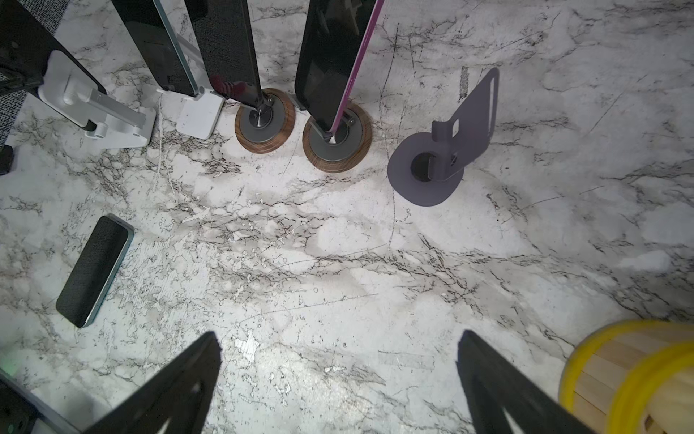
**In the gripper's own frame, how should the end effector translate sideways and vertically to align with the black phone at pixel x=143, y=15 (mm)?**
Move 212 mm to the left and 145 mm up.

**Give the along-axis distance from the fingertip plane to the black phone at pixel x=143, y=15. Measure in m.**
Still 0.272 m.

